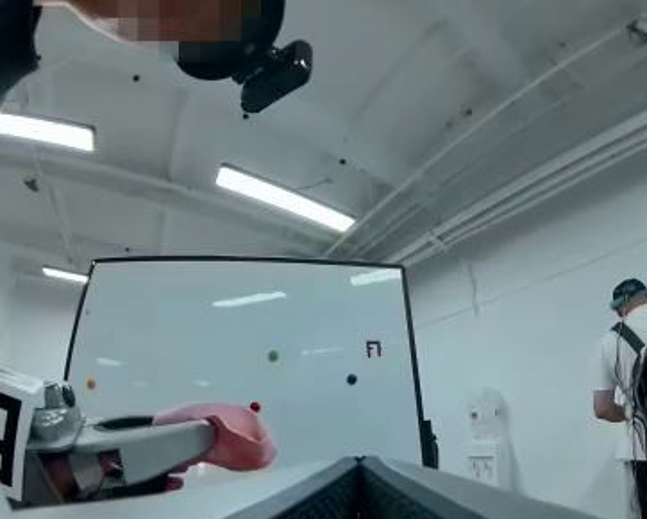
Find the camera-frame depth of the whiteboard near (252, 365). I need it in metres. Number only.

0.82

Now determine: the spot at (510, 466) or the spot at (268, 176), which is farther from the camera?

spot at (268, 176)

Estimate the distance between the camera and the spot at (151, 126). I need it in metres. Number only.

2.81

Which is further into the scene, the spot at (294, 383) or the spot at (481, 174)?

spot at (481, 174)

